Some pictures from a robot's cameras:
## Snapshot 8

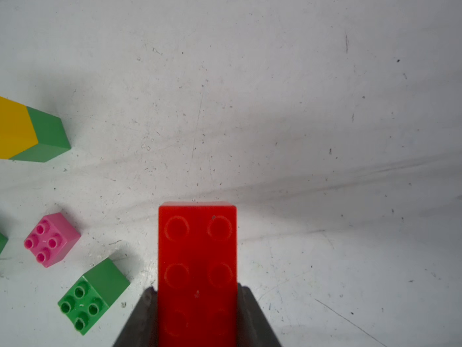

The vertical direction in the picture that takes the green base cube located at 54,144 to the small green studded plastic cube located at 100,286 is down.
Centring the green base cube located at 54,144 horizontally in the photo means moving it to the right.
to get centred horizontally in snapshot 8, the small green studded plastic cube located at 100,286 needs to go right.
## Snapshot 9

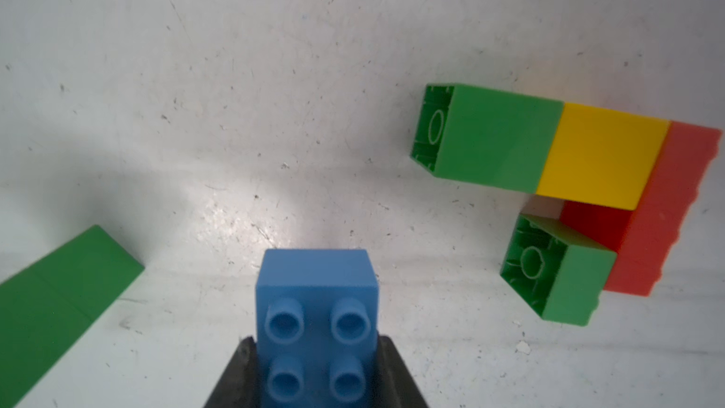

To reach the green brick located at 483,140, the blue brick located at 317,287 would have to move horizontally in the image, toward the right.
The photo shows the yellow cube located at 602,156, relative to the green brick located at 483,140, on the right.
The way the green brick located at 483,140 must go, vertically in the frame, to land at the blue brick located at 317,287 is down.
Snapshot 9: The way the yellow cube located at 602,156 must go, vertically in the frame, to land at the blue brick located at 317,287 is down.
